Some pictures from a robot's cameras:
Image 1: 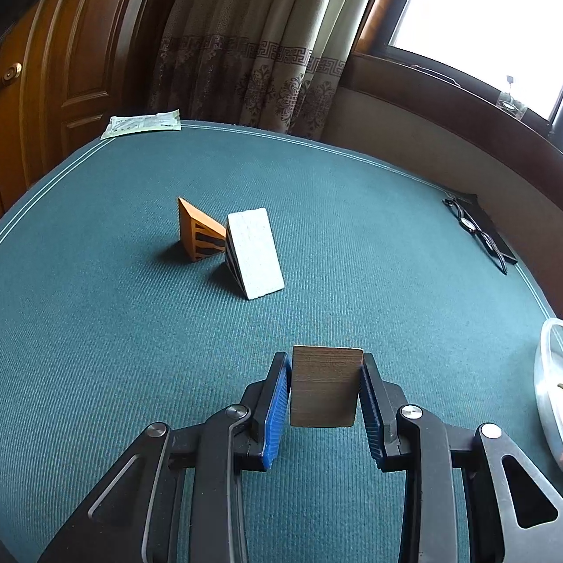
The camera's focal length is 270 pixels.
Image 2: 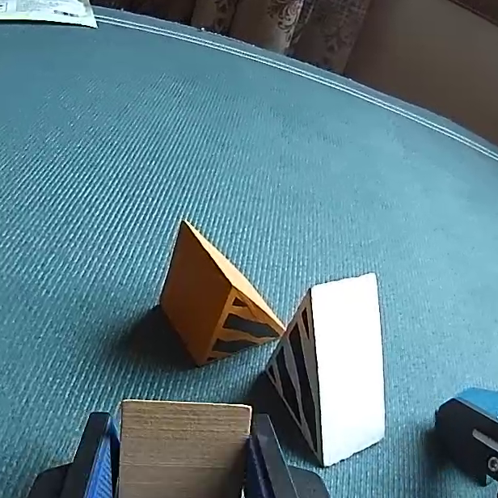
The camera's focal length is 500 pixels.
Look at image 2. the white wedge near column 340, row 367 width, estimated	4.1 cm.
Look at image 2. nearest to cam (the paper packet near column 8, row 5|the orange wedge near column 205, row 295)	The orange wedge.
